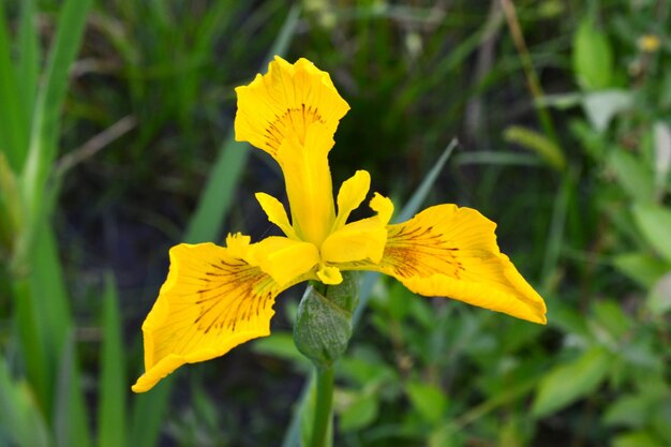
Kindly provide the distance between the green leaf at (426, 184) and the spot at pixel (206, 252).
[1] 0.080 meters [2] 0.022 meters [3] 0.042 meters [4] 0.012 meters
[1] 0.080 meters
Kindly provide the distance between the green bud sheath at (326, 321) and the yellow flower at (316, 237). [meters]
0.022 meters
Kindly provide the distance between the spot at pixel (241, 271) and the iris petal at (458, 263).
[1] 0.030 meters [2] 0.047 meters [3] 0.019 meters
[2] 0.047 meters
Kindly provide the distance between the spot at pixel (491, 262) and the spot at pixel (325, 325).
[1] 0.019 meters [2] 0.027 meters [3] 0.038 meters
[3] 0.038 meters
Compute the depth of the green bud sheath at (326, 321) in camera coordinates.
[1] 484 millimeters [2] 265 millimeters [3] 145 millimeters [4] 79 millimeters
[2] 265 millimeters
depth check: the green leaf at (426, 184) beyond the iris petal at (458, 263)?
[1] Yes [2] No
[1] Yes
